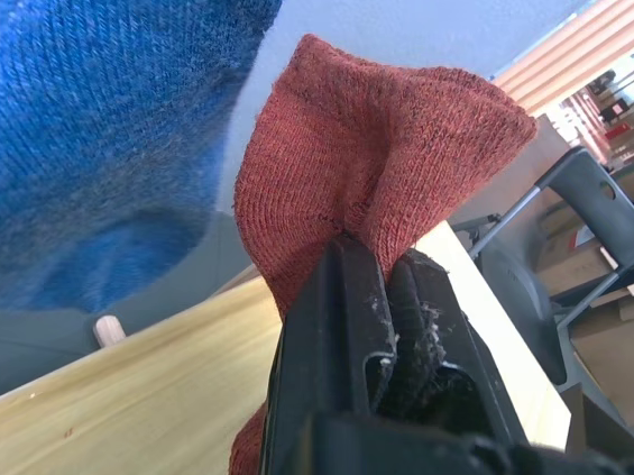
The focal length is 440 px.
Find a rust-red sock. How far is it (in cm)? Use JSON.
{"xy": [365, 173], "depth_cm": 10.2}
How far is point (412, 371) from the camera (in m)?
0.062
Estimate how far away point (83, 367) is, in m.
0.213
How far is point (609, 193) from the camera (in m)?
1.161
